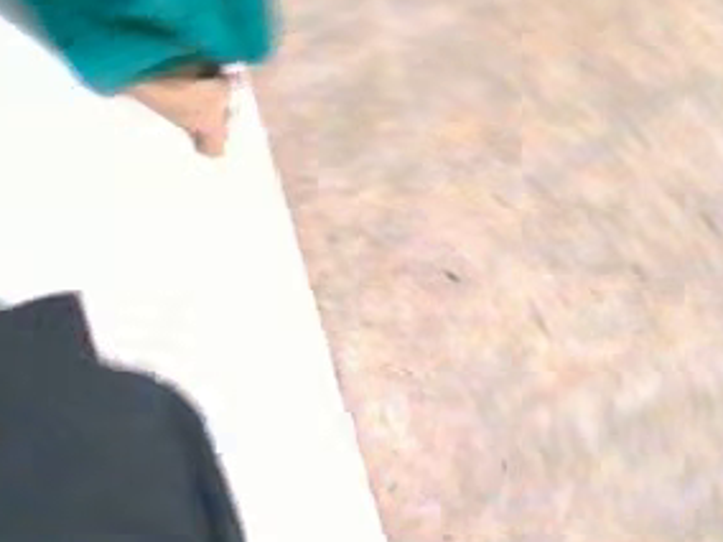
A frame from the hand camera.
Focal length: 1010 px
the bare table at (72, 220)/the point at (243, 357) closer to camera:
the bare table at (72, 220)
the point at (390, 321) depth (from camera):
72 centimeters
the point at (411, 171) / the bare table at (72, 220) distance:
37 centimeters
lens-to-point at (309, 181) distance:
79 centimeters
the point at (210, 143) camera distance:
63 centimeters
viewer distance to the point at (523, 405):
67 centimeters
